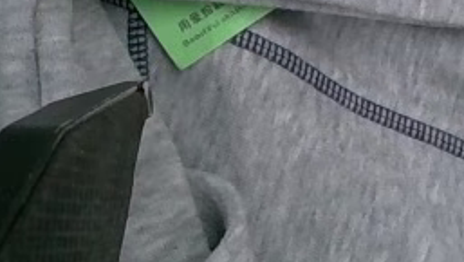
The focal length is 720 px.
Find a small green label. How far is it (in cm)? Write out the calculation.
Pixel: (188, 31)
Edges: (190, 63), (198, 2)
Size in pixels = √((198 - 190)² + (63 - 2)²) = 62 px
Real size ≈ 1.7 cm
Depth = focal length × real size / size in pixels = 720 × 1.7 / 62 = 19.7 cm
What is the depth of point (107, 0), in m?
0.19
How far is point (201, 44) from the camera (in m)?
0.19
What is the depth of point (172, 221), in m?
0.16
